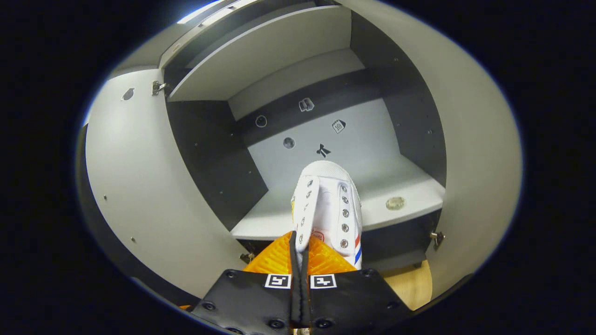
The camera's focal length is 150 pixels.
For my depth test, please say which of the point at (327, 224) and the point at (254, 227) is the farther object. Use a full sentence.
Between the point at (254, 227) and the point at (327, 224), the one that lies farther from the camera is the point at (254, 227).
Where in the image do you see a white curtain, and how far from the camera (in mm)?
I can't spot any white curtain.
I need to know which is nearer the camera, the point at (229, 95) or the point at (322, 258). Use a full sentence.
The point at (229, 95) and the point at (322, 258) differ in depth, and the closer of them is the point at (322, 258).
